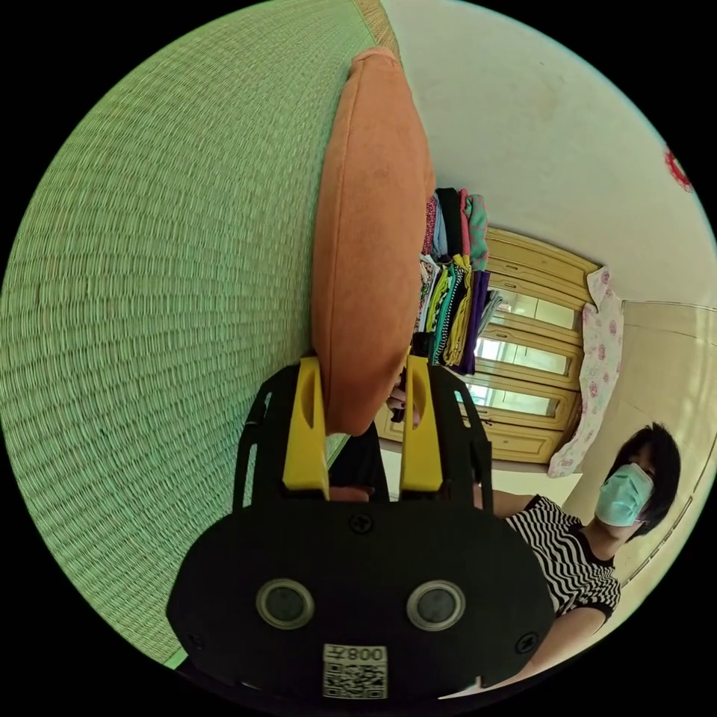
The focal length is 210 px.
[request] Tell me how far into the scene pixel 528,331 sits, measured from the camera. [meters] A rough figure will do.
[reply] about 1.43 m
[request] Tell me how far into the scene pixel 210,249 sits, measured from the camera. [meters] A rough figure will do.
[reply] about 0.08 m
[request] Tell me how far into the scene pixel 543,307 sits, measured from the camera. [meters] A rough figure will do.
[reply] about 1.34 m
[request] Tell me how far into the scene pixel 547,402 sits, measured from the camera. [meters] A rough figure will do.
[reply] about 1.50 m
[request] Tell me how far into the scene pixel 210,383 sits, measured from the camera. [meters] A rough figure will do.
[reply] about 0.10 m
